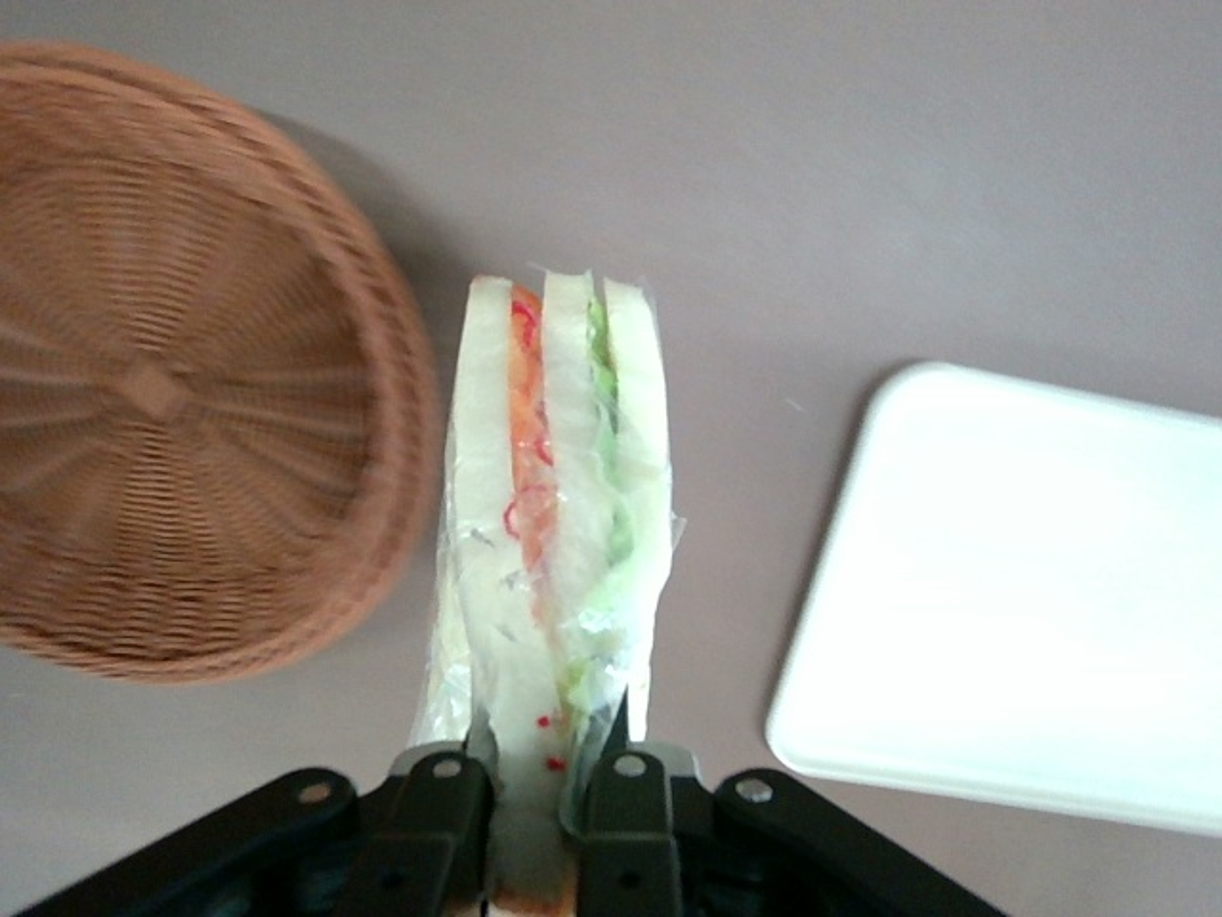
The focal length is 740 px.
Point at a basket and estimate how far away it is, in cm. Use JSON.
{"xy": [182, 497], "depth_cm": 39.1}
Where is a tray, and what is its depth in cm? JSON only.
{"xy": [1032, 612], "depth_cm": 44.3}
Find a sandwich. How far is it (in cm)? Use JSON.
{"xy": [556, 518], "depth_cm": 13.0}
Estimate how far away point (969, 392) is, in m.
0.395
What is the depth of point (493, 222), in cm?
36.2
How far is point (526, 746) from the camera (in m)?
0.119
